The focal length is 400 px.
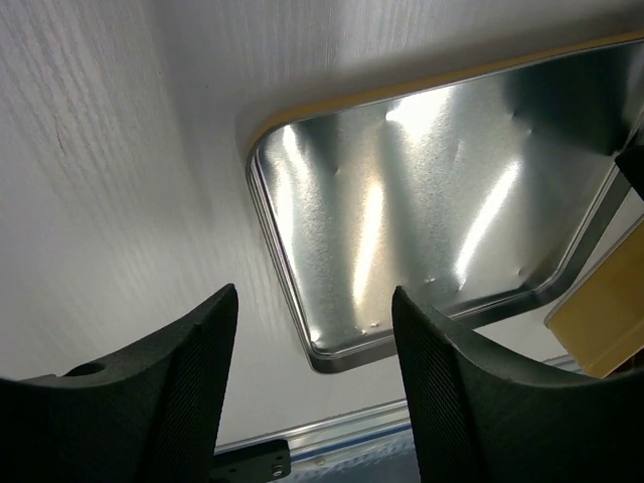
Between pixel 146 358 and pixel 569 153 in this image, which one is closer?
pixel 146 358

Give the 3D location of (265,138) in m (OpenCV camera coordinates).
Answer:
(-0.022, -0.039, 0.148)

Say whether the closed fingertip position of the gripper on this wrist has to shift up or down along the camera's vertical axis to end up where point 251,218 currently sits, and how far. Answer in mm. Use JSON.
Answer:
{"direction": "up", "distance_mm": 29}

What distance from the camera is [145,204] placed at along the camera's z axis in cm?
15.3

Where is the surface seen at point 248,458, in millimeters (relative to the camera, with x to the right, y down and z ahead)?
(-65, 185, 339)

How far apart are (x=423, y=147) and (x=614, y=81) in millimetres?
91

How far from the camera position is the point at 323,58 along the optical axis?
13.4 cm

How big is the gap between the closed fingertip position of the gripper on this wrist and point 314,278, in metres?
0.06

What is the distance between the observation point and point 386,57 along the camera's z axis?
14.0cm

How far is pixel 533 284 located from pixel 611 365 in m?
0.08

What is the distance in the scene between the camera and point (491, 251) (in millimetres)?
236

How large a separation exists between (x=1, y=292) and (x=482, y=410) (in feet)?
0.61

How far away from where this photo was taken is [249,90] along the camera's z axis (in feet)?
0.44

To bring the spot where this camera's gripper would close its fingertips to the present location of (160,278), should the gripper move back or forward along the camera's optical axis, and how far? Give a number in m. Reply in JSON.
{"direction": "forward", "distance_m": 0.031}

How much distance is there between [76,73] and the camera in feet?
0.39

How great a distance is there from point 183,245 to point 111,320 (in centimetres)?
5.9

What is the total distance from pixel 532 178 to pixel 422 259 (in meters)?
0.07

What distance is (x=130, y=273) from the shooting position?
0.570 feet

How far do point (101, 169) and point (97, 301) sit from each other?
0.07m

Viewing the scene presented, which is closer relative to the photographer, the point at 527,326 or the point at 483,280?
the point at 483,280

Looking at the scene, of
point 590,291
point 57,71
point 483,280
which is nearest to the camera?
point 57,71

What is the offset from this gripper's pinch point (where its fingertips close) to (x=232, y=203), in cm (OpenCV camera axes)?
(-3.4, -3.5, 1.4)

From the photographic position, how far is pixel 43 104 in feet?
0.40

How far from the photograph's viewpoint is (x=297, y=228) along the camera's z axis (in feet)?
0.60

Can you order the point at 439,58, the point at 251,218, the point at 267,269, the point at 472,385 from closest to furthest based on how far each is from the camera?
the point at 472,385 → the point at 439,58 → the point at 251,218 → the point at 267,269

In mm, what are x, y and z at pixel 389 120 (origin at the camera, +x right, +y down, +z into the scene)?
(27, -49, 157)

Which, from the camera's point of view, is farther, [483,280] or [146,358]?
[483,280]
